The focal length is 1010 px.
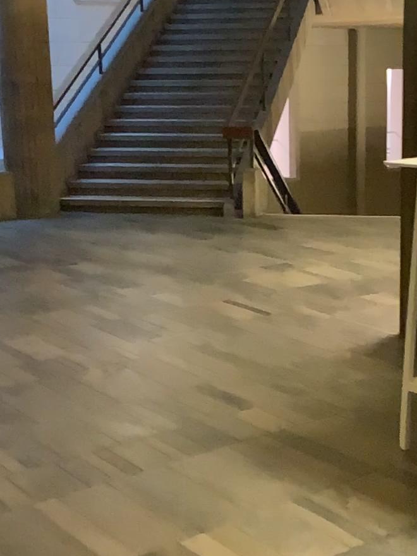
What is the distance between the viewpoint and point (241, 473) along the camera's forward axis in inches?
152

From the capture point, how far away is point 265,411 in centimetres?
453

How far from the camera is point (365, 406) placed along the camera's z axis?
4547 millimetres

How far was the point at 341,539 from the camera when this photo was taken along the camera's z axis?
10.8 feet

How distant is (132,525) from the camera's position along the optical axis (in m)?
3.46

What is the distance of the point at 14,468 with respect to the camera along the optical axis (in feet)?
13.0

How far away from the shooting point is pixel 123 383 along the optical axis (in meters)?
4.98
